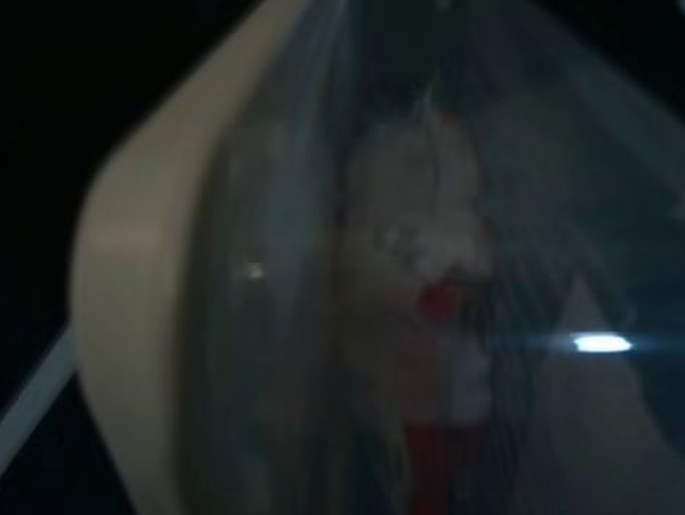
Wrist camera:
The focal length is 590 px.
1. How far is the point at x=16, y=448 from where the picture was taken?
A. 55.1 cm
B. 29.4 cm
A
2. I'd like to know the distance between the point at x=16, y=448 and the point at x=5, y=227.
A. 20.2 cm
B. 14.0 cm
A
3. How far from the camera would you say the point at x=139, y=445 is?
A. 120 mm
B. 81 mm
B
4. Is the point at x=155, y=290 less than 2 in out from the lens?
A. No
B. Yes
A
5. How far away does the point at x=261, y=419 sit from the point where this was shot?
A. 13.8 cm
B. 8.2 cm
A
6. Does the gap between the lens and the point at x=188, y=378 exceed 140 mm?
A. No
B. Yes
A
